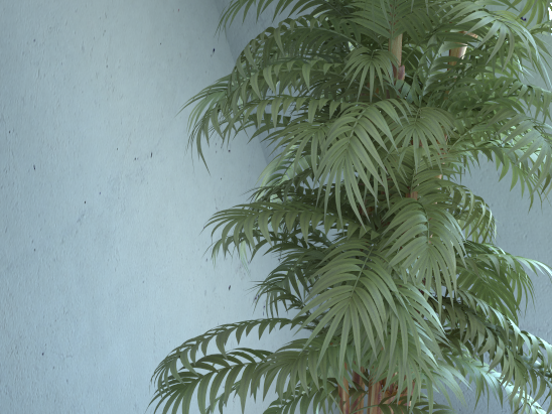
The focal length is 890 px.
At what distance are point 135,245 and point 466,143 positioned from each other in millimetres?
1221

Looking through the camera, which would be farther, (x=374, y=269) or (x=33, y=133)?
(x=33, y=133)

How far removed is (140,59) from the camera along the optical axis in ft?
8.89

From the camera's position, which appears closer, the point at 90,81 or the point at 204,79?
the point at 90,81

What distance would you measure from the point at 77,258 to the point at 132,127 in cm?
43

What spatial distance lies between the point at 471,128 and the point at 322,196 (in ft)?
1.17

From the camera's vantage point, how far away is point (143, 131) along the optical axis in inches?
108

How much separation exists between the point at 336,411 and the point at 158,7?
6.48ft

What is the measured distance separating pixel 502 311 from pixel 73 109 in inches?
51.1

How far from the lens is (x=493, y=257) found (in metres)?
1.80

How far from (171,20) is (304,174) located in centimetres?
116

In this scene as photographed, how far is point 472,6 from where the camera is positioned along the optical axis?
1484 millimetres

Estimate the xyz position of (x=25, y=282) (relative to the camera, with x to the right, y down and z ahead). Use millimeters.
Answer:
(-676, 203, 2426)

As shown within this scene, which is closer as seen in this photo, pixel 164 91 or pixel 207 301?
pixel 164 91

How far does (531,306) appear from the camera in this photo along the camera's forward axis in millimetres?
3026

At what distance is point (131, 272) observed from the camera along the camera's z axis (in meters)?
2.76

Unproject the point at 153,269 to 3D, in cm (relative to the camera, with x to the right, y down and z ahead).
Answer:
(-39, 20, 284)

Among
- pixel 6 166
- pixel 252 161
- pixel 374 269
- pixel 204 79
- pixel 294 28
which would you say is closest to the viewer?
pixel 374 269

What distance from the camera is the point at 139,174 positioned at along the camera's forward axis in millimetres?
2751

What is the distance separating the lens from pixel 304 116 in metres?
1.65

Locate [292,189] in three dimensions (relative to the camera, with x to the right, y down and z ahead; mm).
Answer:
(37, -38, 1966)

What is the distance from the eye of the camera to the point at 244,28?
298cm

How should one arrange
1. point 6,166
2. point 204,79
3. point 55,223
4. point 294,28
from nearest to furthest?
point 294,28, point 6,166, point 55,223, point 204,79
